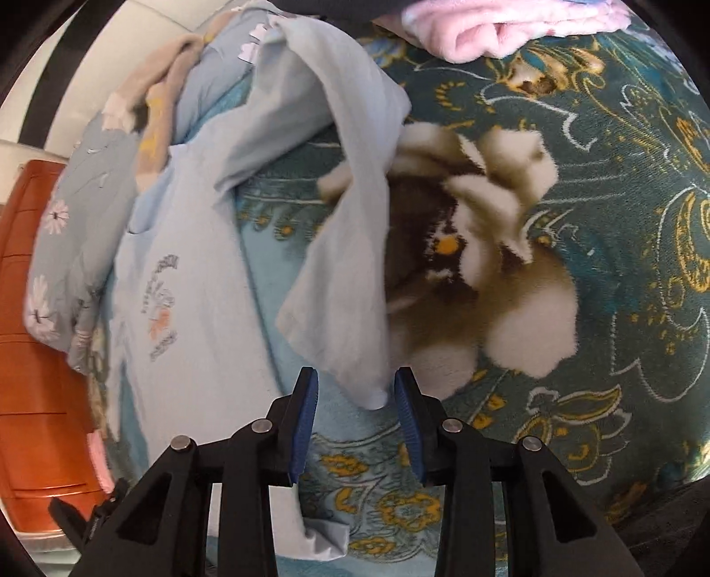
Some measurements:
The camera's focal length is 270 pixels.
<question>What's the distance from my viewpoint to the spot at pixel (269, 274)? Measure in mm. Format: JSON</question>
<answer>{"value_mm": 206}</answer>
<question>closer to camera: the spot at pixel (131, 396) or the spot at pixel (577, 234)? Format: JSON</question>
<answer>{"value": "spot at pixel (577, 234)"}</answer>
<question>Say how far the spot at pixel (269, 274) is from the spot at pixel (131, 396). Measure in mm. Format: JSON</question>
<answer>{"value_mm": 425}</answer>
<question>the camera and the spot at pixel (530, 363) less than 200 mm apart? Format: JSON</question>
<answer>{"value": true}</answer>
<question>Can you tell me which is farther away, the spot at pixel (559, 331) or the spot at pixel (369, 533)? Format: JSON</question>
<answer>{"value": "spot at pixel (369, 533)"}</answer>
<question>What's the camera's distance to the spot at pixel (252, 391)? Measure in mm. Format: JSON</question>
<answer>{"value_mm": 197}</answer>
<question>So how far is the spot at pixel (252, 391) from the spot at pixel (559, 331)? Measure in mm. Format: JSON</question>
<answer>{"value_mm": 213}</answer>
